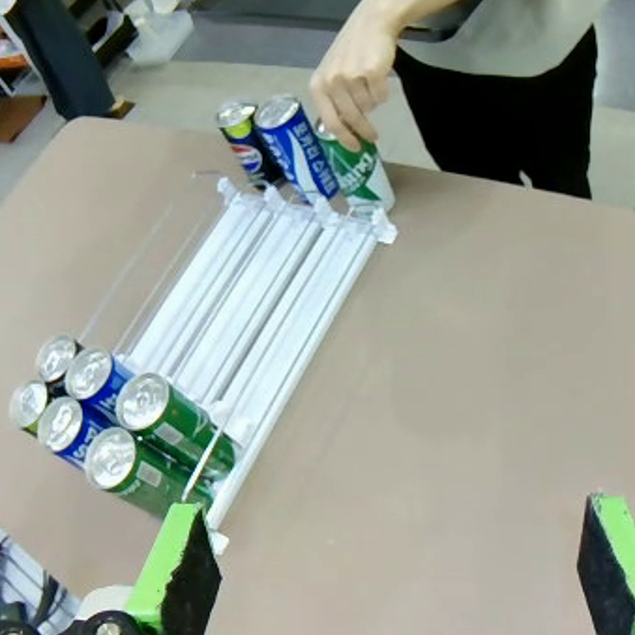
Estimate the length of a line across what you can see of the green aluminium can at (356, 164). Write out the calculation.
True span ≈ 4.7 cm
Edges: (336, 174), (377, 155)
Span in the image = √((377 - 336)² + (174 - 155)²) = 45 px
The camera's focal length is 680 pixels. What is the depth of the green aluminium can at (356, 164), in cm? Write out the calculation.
Distance from the camera = focal length · true span / span in the image = 680 · 4.7 / 45 = 71.0 cm
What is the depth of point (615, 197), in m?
1.80
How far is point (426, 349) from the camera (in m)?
0.65
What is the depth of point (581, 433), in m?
0.56
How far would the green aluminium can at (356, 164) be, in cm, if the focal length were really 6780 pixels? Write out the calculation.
Distance from the camera = focal length · true span / span in the image = 6780 · 4.7 / 45 = 708.1 cm
